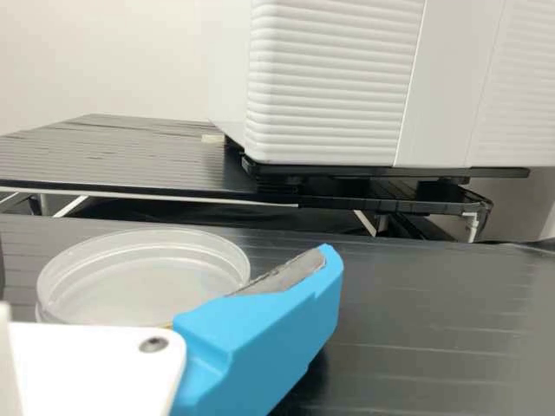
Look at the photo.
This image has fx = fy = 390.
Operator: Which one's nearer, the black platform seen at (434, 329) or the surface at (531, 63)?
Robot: the black platform seen at (434, 329)
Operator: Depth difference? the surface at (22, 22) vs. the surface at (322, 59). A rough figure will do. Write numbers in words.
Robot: sixty centimetres
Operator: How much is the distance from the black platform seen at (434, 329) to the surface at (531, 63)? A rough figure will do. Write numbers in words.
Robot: twenty-seven centimetres
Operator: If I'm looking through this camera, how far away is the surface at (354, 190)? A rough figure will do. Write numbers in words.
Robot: forty-three centimetres
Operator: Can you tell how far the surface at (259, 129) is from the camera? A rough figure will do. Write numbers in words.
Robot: thirty centimetres
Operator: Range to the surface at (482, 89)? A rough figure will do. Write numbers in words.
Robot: thirty-three centimetres
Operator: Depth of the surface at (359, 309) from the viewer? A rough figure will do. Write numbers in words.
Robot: twenty centimetres
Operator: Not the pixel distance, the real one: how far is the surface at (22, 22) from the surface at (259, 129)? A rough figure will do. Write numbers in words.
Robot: eighty-nine centimetres
